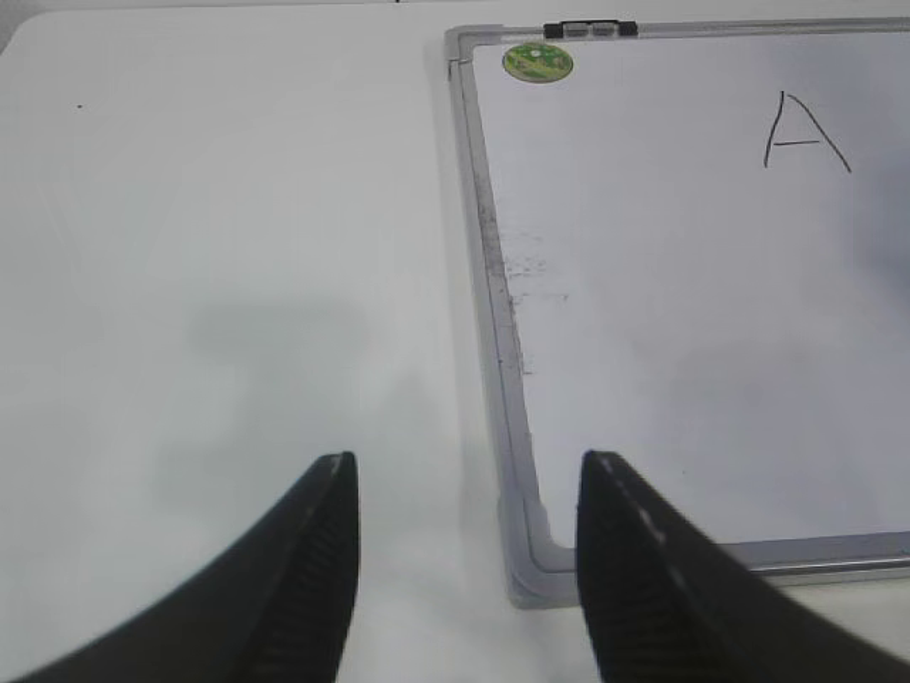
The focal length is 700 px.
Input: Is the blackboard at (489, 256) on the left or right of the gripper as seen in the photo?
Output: Right.
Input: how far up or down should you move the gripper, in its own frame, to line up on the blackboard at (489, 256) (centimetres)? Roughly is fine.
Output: 4 centimetres down.
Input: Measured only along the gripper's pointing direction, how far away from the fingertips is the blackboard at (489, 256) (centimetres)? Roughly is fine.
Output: 29 centimetres.
